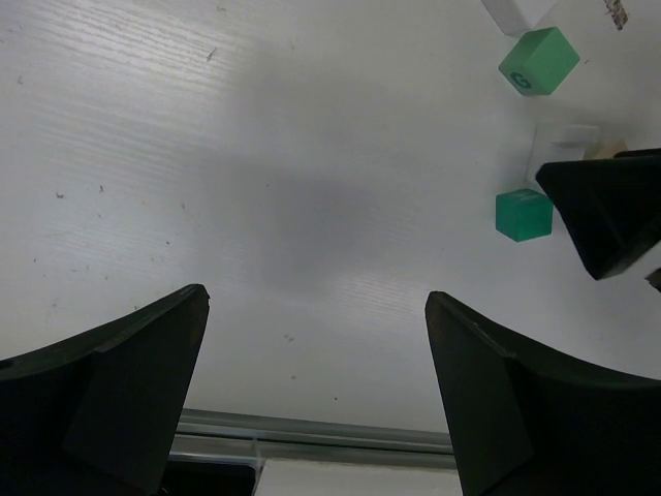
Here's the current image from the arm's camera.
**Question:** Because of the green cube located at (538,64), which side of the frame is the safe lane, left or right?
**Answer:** Left

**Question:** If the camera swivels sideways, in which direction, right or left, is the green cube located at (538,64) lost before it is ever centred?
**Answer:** Left

